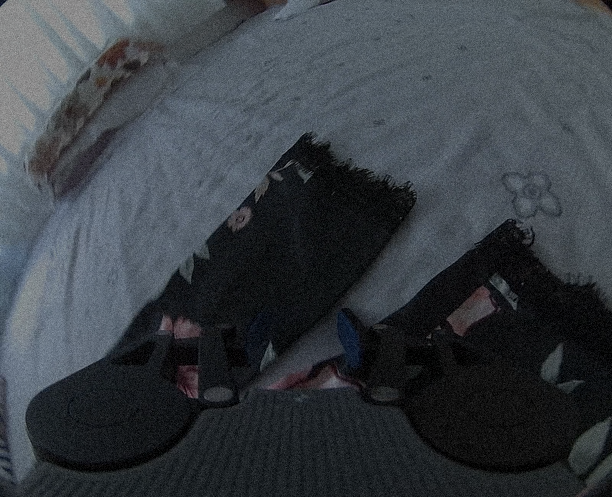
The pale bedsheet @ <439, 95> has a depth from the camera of 21.4 cm.
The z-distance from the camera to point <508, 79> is 18.1 cm.
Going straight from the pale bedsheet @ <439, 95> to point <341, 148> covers 10.8 cm.
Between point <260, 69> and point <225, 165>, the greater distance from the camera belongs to point <260, 69>.
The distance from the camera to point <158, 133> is 57.5 cm.
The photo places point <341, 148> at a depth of 23.7 cm.
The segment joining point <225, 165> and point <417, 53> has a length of 27.0 cm.
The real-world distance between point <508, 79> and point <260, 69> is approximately 43.9 cm.
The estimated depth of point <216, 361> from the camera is 7.1 cm.
